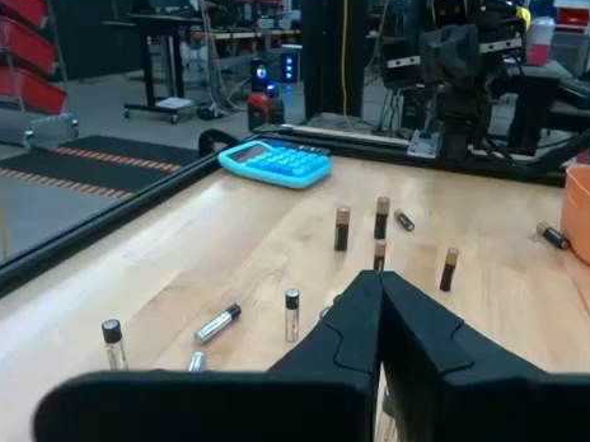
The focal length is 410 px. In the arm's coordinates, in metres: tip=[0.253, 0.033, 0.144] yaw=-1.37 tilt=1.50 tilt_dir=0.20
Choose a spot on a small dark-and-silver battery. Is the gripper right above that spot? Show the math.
Small dark-and-silver battery: pixel (290, 295)
Spot straight below the gripper: below the image
Gap right in the image ≈ -0.046 m
Gap up in the image ≈ 0.157 m
Image right, in the arm's axes = (cos(yaw), sin(yaw)) = (cos(-1.37), sin(-1.37)) = (0.199, -0.980)
Image up, in the arm's axes = (-sin(yaw), cos(yaw)) = (0.980, 0.199)
Move = gap right × image right + gap up × image up = -0.046 × (0.199, -0.980) + 0.157 × (0.980, 0.199) = (0.145, 0.076) m
New position = tip + move = (0.253, 0.033) + (0.145, 0.076) = (0.398, 0.109) m
Length of the move = √(0.145² + 0.076²) = 0.164 m
Lined up (within 0.02 m)? 0.164 ≥ 0.02, so no
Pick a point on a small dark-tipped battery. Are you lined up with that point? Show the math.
Small dark-tipped battery: pixel (452, 258)
Spot straight below the gripper: below the image
Gap right in the image ≈ 0.093 m
Gap up in the image ≈ 0.239 m
Image right, in the arm's axes = (cos(yaw), sin(yaw)) = (cos(-1.37), sin(-1.37)) = (0.199, -0.980)
Image up, in the arm's axes = (-sin(yaw), cos(yaw)) = (0.980, 0.199)
Move = gap right × image right + gap up × image up = 0.093 × (0.199, -0.980) + 0.239 × (0.980, 0.199) = (0.253, -0.044) m
New position = tip + move = (0.253, 0.033) + (0.253, -0.044) = (0.506, -0.011) m
Length of the move = √(0.253² + (-0.044)²) = 0.257 m
Lined up (within 0.02 m)? 0.257 ≥ 0.02, so no
